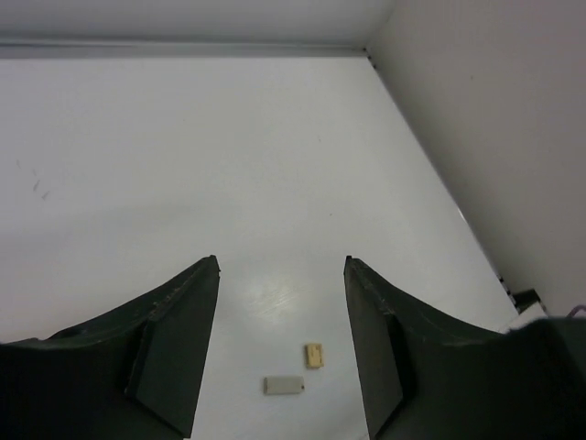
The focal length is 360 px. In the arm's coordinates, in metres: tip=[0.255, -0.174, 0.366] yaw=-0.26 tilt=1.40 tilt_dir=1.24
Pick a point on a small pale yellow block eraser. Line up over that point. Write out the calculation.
Small pale yellow block eraser: at (314, 352)
Going straight down, the gripper lands at: (171, 370)
Error right in the picture ≈ 0.191 m
Error up in the picture ≈ 0.032 m
Picture right, in the arm's axes = (cos(yaw), sin(yaw)) = (cos(-0.26), sin(-0.26)) = (0.966, -0.257)
Picture up, in the arm's axes = (-sin(yaw), cos(yaw)) = (0.257, 0.966)
Move = error right × picture right + error up × picture up = 0.191 × (0.966, -0.257) + 0.032 × (0.257, 0.966) = (0.193, -0.018) m
Target = tip + move = (0.255, -0.174) + (0.193, -0.018) = (0.448, -0.192) m
Length of the move = √(0.193² + (-0.018)²) = 0.194 m
Already lined up (within 0.02 m)? 0.194 ≥ 0.02, so no
